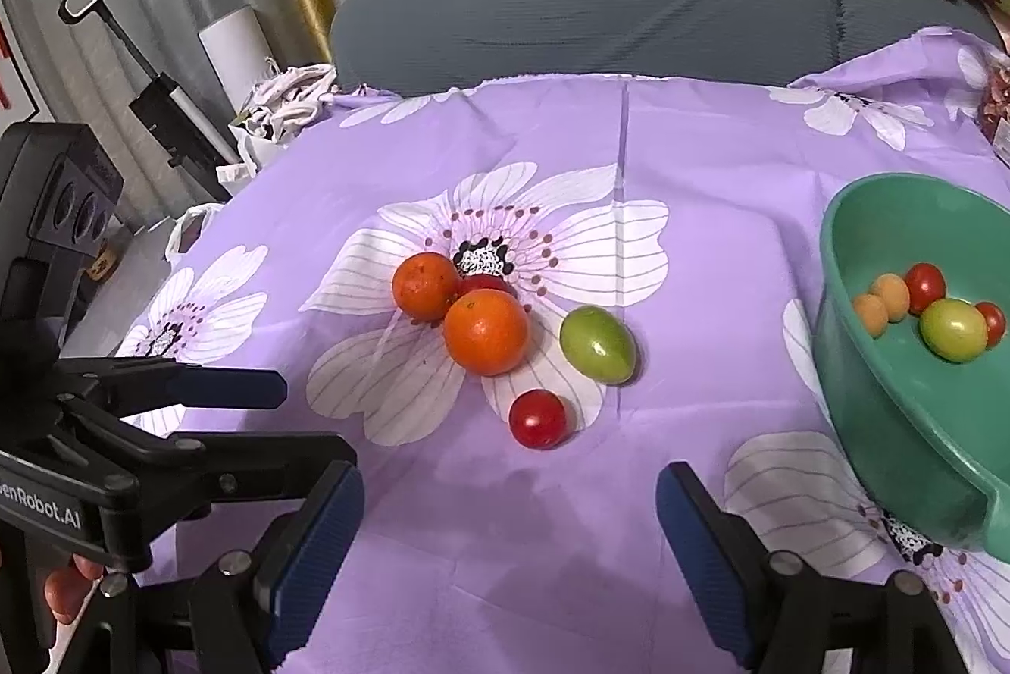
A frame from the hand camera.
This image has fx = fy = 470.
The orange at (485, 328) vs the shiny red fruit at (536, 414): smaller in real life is the shiny red fruit.
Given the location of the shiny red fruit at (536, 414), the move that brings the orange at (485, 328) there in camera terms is 2.4 cm right, 3.9 cm down and 2.2 cm back.
